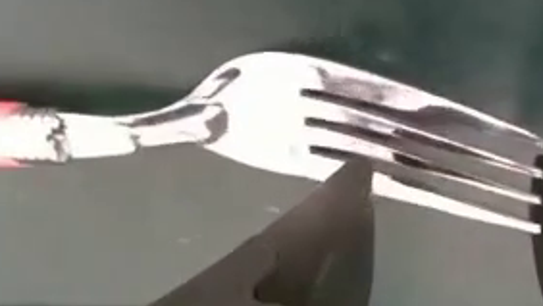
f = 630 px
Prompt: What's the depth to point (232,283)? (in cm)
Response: 6.8 cm.

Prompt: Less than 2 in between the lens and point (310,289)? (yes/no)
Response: no

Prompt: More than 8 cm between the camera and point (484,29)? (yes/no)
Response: yes

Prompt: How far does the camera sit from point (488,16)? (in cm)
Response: Depth: 10.5 cm.

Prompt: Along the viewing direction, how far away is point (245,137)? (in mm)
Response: I'd say 127 mm.

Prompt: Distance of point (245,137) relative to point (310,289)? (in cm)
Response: They're about 6.5 cm apart.

